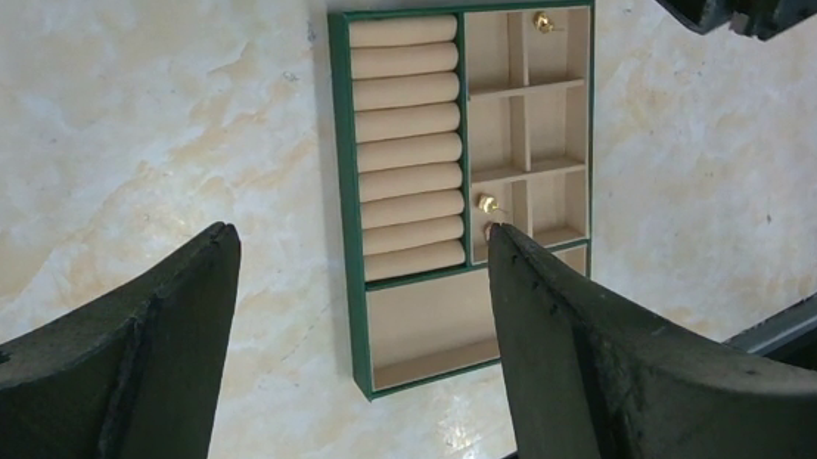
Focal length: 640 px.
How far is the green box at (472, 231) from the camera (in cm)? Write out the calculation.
True size ≈ 21.7 cm
Edge pixels: (461, 7), (480, 367)
Size in pixels = √((480 - 461)² + (367 - 7)²) = 361 px
Depth = focal length × true size / size in pixels = 640 × 21.7 / 361 = 38.5 cm
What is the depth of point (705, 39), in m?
0.431
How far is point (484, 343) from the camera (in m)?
0.405
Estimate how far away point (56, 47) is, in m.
0.295
